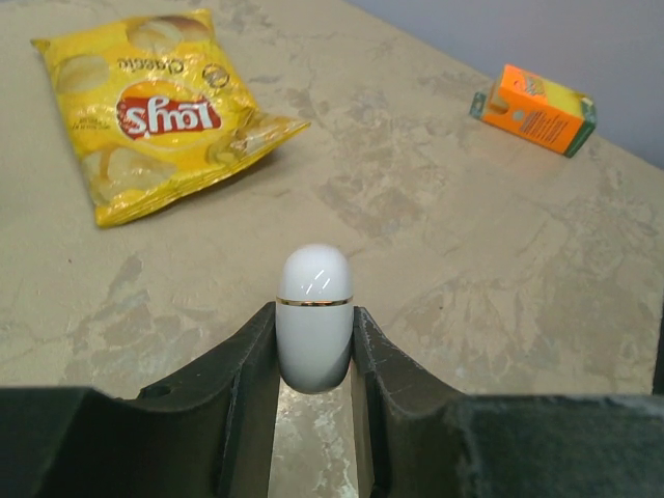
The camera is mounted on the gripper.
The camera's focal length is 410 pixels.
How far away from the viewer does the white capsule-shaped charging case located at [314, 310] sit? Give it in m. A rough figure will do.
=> It's about 0.11 m away.
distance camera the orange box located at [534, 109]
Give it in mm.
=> Close to 454 mm.
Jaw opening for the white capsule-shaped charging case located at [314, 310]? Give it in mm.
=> Close to 23 mm.
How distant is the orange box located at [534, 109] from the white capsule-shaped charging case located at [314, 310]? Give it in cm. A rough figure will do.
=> Best guess: 45 cm.
